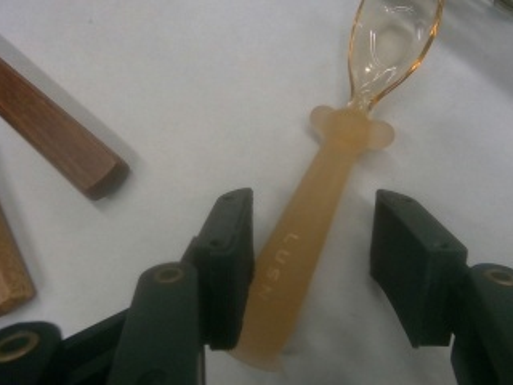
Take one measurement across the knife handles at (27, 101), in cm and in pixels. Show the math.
Real span ≈ 1.4 cm
Opposite edges: (10, 122), (38, 90)
Apparent span = √((38 − 10)² + (122 − 90)²) = 43 px
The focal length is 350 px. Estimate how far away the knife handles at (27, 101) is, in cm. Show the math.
Distance from the camera = focal length × real span / apparent span = 350 × 1.4 / 43 = 11.4 cm
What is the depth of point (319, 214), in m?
0.10
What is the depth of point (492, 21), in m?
0.12
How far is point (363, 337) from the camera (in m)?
0.11
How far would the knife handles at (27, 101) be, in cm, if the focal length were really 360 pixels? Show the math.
Distance from the camera = focal length × real span / apparent span = 360 × 1.4 / 43 = 11.7 cm
